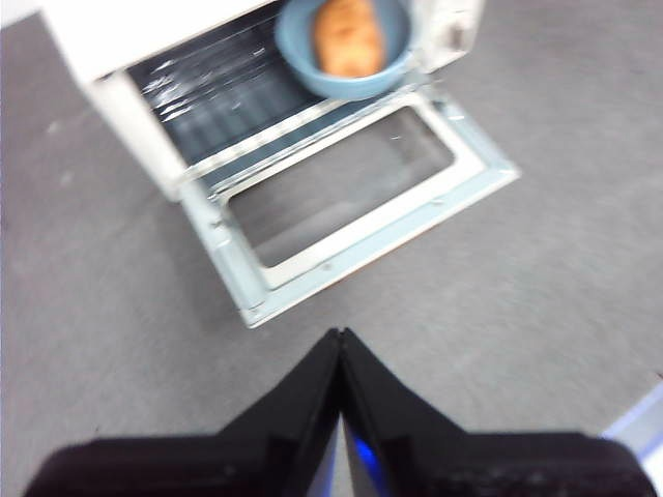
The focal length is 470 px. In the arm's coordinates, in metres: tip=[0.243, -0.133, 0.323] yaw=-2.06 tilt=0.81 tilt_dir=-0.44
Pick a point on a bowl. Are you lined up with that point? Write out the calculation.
Bowl: pixel (357, 86)
Going straight down, the gripper lands at: (361, 442)
Error right in the image ≈ 0.005 m
Error up in the image ≈ 0.305 m
Image right, in the arm's axes = (cos(yaw), sin(yaw)) = (cos(-2.06), sin(-2.06)) = (-0.470, -0.883)
Image up, in the arm's axes = (-sin(yaw), cos(yaw)) = (0.883, -0.470)
Move = error right × image right + error up × image up = 0.005 × (-0.470, -0.883) + 0.305 × (0.883, -0.470) = (0.267, -0.148) m
Target = tip + move = (0.243, -0.133) + (0.267, -0.148) = (0.510, -0.281) m
Length of the move = √(0.267² + (-0.148)²) = 0.305 m
Lined up (within 0.02 m)? 0.305 ≥ 0.02, so no
